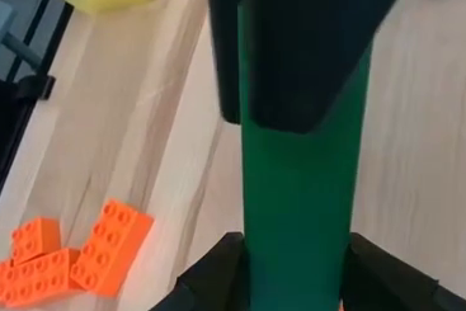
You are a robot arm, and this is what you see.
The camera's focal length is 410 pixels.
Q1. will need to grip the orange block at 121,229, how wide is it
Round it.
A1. 0.04 m.

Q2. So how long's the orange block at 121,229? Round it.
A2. 0.06 m.

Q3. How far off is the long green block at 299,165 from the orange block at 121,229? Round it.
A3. 0.23 m.

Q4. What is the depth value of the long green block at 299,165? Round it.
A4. 0.09 m.

